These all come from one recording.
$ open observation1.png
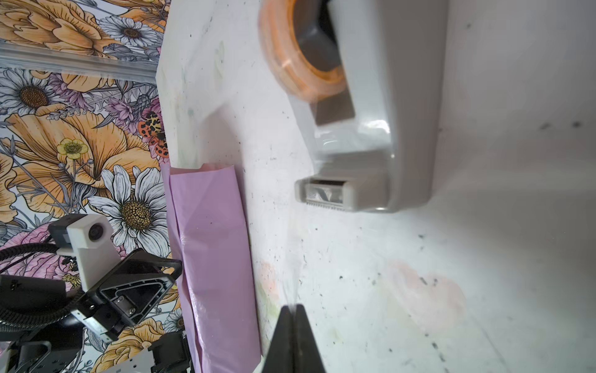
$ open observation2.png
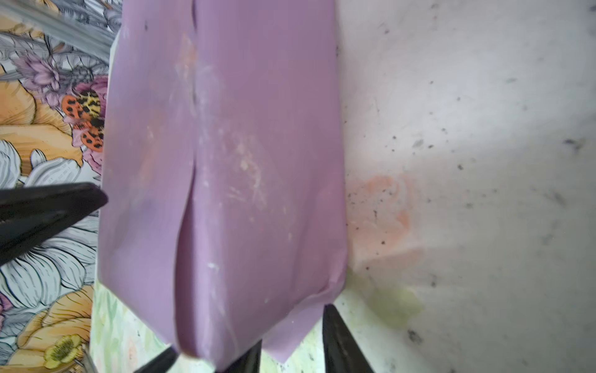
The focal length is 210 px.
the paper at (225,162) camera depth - 62mm
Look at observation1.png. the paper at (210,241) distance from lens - 241mm
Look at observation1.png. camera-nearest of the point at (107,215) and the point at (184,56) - The point at (184,56)
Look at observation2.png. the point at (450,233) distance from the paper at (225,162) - 90mm
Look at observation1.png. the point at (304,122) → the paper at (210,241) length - 190mm
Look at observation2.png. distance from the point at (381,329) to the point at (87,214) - 143mm
